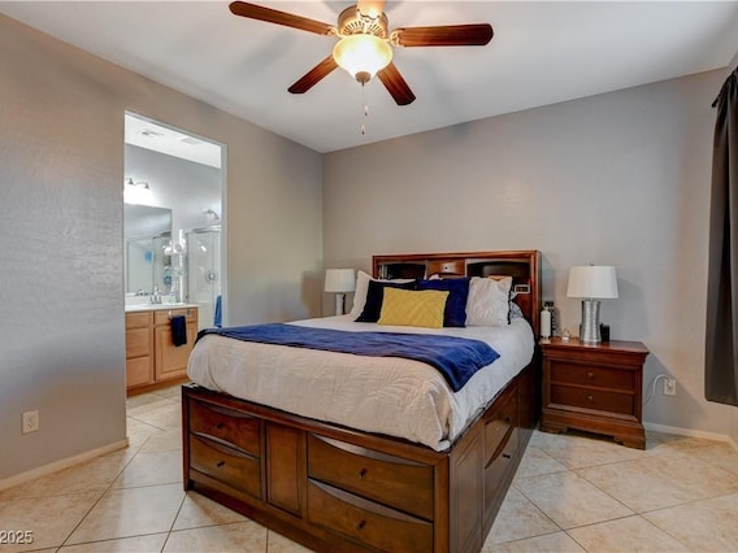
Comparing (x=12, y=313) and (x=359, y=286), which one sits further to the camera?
(x=359, y=286)

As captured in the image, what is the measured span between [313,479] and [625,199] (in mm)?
3135

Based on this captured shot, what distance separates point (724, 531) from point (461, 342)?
1.50 metres

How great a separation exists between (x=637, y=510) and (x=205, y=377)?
2.39 metres

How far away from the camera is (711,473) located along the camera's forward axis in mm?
2307

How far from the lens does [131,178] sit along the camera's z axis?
4.61 meters

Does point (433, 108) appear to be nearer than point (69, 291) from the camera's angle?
No

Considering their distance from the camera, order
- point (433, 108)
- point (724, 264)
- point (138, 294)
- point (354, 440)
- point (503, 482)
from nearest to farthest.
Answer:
point (354, 440) < point (503, 482) < point (724, 264) < point (433, 108) < point (138, 294)

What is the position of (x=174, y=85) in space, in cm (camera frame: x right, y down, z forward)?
(-156, -154, 309)

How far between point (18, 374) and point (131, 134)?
2.79 m

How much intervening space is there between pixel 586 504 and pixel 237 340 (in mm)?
2078

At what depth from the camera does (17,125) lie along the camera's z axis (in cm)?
235

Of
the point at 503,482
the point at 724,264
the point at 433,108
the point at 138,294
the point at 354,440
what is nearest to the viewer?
the point at 354,440

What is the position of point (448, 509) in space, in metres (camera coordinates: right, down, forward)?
(0.29, 0.84, 1.37)

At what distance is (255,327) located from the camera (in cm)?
251

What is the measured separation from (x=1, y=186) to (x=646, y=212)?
175 inches

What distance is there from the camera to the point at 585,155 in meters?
3.25

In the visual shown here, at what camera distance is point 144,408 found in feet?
12.0

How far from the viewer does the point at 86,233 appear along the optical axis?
264cm

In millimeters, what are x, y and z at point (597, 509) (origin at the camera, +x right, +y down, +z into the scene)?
(1195, 1221, 1974)

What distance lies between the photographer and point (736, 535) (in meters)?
1.75

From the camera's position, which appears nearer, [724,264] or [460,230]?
[724,264]

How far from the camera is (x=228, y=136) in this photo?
3.61 metres
